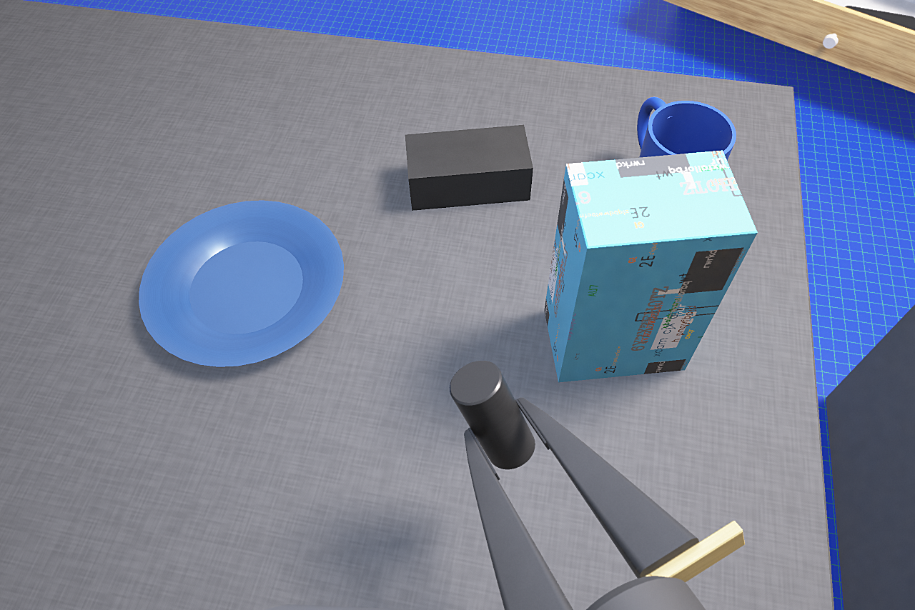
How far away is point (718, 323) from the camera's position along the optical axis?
56.2 cm

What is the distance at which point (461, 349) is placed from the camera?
0.554 meters

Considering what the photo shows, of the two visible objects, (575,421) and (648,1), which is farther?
(648,1)

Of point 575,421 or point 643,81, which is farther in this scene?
point 643,81

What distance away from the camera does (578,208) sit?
412 millimetres

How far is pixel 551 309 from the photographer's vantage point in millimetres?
536

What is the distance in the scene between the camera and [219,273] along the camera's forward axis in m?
0.595

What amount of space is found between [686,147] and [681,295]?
21.7 centimetres

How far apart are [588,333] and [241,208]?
0.329 meters

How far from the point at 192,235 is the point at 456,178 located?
0.762 ft

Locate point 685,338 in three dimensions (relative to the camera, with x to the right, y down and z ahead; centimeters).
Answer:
(16.1, 2.3, 49.7)

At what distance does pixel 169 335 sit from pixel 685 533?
1.365 ft

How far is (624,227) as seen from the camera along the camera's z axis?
1.323 ft

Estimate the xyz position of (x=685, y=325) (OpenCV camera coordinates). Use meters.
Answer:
(0.156, 0.014, 0.481)

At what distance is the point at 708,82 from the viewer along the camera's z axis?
28.31 inches

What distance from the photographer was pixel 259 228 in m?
0.615

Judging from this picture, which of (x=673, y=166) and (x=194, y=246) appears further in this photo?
(x=194, y=246)
